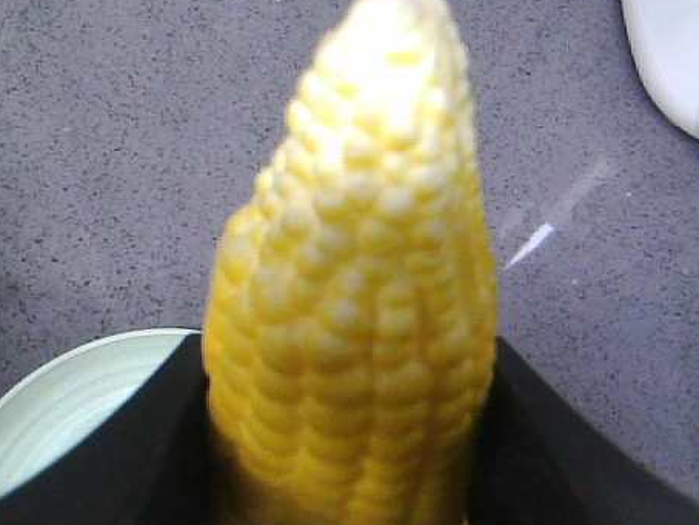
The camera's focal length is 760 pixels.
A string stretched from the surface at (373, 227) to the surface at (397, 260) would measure 0.2 inches.
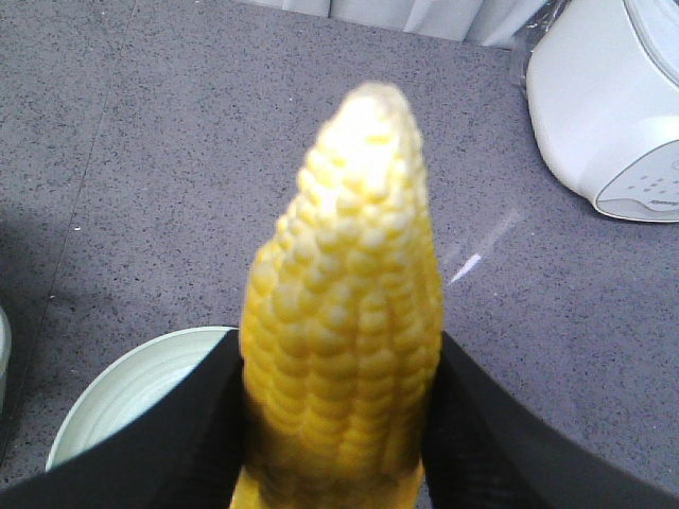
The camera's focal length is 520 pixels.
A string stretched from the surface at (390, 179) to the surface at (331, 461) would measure 2.1 inches.
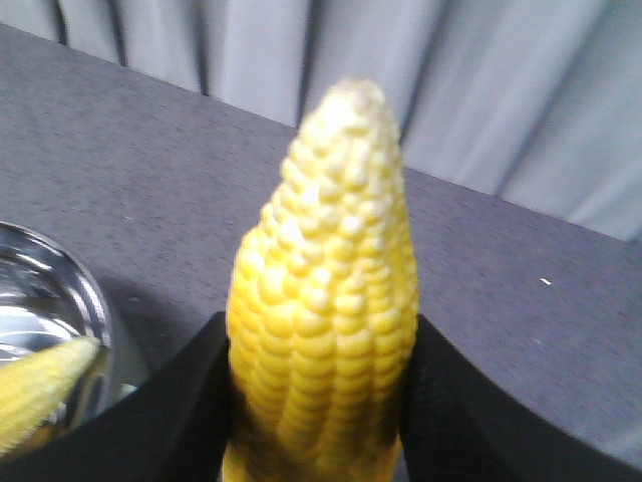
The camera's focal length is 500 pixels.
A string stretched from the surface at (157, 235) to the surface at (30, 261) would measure 6.2 inches.
